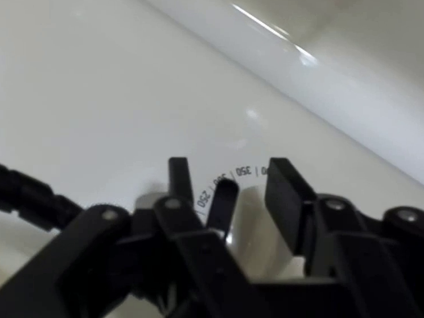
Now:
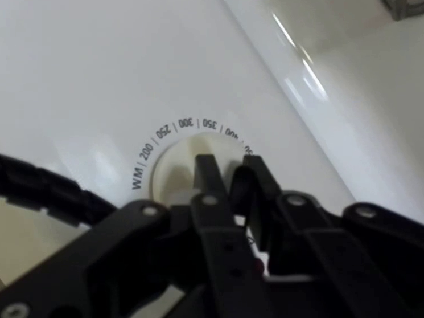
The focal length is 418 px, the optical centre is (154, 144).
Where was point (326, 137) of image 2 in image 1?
[353, 113]
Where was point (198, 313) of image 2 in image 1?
on the gripper
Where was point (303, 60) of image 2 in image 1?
[300, 48]
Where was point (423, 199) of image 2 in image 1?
out of view
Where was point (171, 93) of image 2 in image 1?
[191, 157]
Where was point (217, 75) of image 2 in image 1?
[228, 119]
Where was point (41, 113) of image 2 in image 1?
hidden
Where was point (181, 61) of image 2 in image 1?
[189, 121]
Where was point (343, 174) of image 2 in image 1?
[384, 143]
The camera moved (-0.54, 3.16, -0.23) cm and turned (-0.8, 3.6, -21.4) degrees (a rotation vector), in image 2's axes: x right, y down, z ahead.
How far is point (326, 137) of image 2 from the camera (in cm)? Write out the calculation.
In image 1: (353, 113)
Lens distortion: small
Without the rotation = (353, 113) rotated by (0.8, -3.6, 21.4) degrees = (321, 176)
Shift in y = 176 − 137 = 39 px
Pixels from centre = 176 − 144 = 32 px
Depth = (focal length × move down − pixels from centre × move ahead) / shift = (418 × 3.16 − 32 × (-0.23)) / 39 = (1320.88 − (-7.36)) / 39 = 1328.24 / 39 = 34.1 cm
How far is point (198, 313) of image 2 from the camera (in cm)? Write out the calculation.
In image 1: it moves with the camera, so can't triangulate
Depth by eye ≈ 8.4 cm
